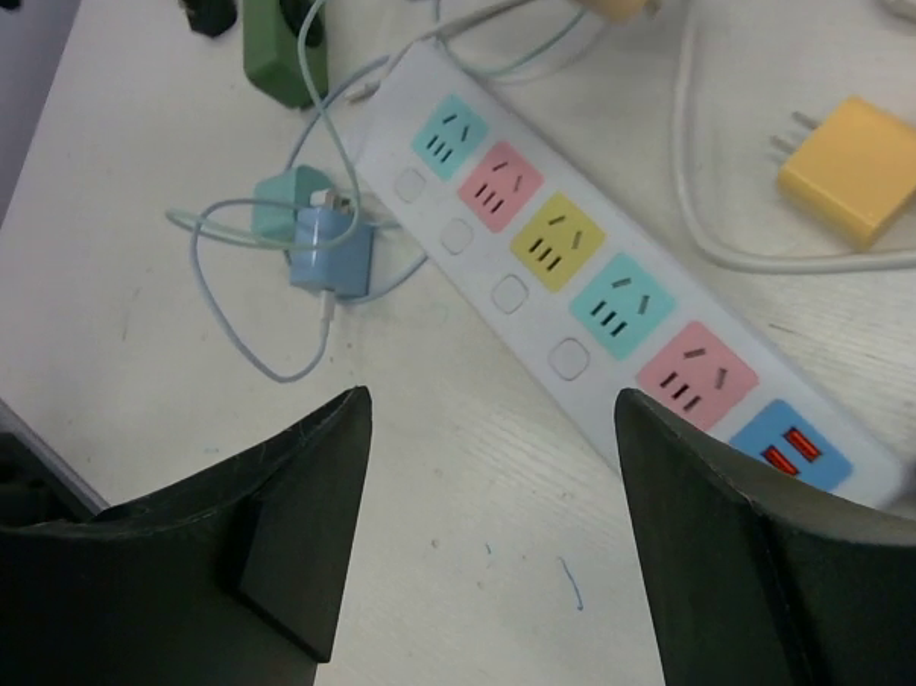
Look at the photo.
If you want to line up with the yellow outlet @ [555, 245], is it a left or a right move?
Right, I think.

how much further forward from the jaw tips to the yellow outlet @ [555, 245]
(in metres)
Close to 0.112m.

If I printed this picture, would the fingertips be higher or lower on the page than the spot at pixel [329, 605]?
In the picture, the fingertips appear higher than the spot at pixel [329, 605].

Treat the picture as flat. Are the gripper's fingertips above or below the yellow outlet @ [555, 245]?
The gripper's fingertips appear below the yellow outlet @ [555, 245] in the picture.

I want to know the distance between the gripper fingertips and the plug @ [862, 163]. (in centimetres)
Estimated at 16.7cm.

